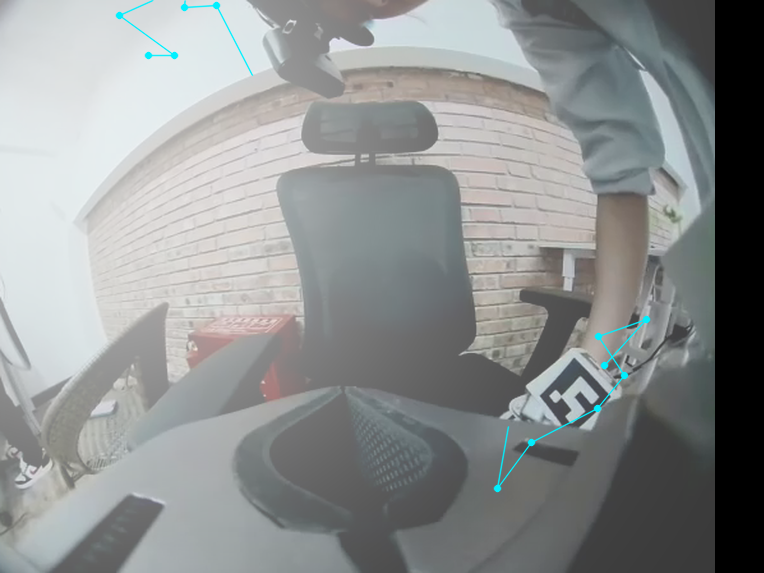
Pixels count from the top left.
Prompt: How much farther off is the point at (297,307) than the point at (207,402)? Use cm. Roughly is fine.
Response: 64 cm

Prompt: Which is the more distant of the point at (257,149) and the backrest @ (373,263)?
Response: the point at (257,149)

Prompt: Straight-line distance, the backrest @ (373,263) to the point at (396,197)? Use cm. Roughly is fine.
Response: 21 cm

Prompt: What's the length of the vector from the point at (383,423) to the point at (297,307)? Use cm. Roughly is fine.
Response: 75 cm

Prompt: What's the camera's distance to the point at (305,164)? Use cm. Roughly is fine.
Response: 69 cm

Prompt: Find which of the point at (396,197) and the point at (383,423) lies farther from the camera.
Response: the point at (396,197)

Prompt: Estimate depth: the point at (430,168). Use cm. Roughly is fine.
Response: 58 cm

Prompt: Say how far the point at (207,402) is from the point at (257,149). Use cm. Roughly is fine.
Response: 97 cm

